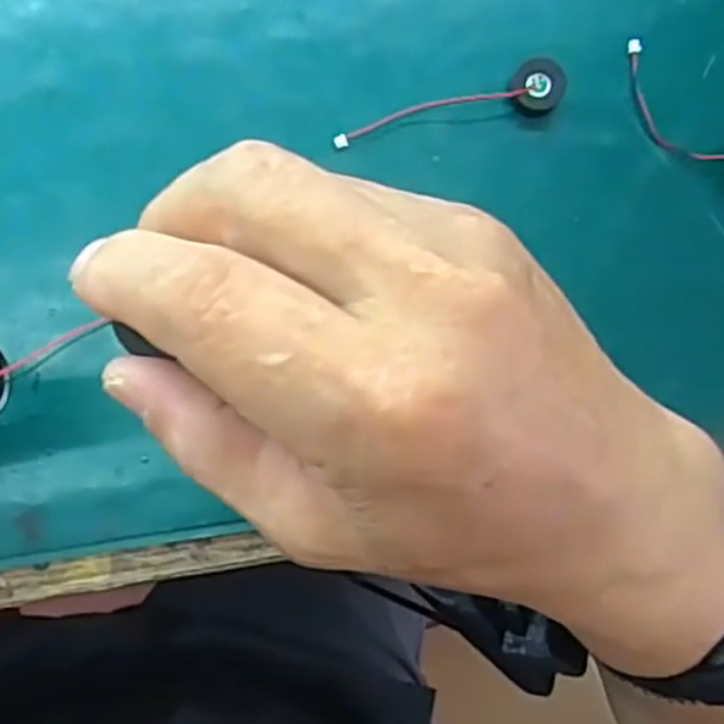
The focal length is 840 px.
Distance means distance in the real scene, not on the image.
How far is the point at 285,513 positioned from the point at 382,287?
5.7 cm

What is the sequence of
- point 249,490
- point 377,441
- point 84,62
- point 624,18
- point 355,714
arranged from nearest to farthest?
point 377,441
point 249,490
point 84,62
point 624,18
point 355,714

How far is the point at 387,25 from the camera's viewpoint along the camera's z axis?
32.6cm

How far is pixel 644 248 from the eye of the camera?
34.5 centimetres

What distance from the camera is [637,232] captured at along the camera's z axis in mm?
344

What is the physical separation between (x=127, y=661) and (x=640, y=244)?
348 mm

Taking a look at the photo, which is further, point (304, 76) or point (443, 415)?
point (304, 76)

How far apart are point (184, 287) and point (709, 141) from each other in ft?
0.894

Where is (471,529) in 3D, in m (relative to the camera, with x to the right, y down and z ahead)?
(0.021, 0.033, 0.164)

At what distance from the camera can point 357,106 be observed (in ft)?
1.059

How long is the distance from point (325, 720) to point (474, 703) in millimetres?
532

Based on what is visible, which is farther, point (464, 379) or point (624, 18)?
point (624, 18)

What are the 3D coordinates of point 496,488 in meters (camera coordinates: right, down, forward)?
(0.026, 0.024, 0.160)

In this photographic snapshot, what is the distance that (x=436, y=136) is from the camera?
1.079 ft

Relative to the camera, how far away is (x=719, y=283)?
1.131ft

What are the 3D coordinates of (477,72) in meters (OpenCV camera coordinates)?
(0.046, -0.114, 0.332)

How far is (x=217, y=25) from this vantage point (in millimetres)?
315

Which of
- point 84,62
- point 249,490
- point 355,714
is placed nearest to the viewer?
point 249,490

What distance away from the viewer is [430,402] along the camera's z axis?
0.145 meters

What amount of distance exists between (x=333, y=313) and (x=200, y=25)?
0.677 ft

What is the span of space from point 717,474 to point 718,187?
0.180 meters

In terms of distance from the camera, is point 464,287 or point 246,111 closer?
point 464,287

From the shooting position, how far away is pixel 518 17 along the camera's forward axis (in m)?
0.335
